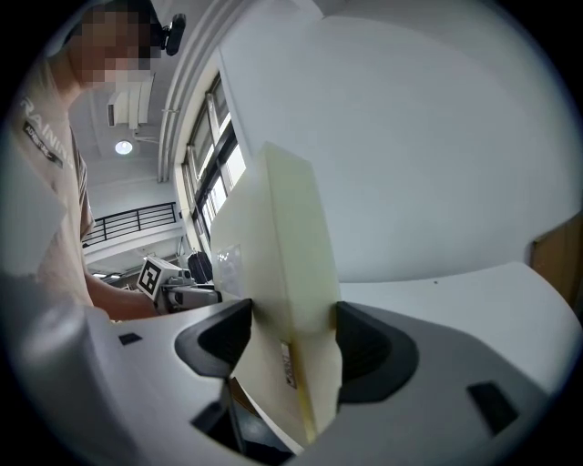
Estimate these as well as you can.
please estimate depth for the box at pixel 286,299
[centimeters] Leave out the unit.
8.8
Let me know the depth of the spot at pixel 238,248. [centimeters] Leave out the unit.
13.3
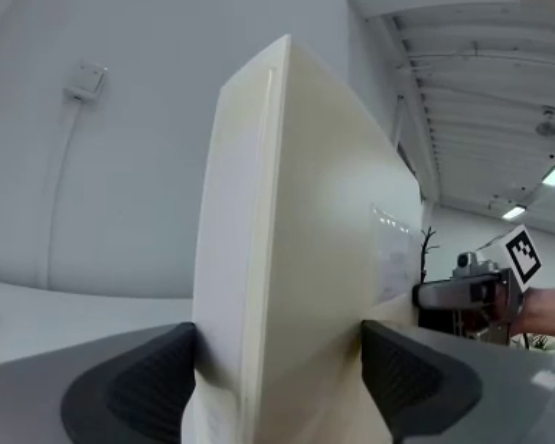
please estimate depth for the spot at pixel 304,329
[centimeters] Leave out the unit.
6.8
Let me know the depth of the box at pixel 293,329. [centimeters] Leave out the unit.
6.4
